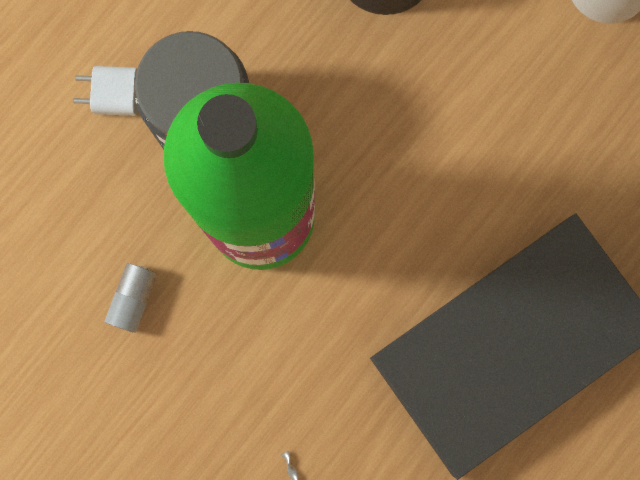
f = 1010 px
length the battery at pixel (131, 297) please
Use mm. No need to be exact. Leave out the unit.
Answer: 50
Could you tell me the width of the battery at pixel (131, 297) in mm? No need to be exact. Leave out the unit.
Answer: 25
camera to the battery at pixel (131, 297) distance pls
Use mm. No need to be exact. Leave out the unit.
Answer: 787
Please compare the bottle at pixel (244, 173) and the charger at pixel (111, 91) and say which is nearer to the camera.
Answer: bottle
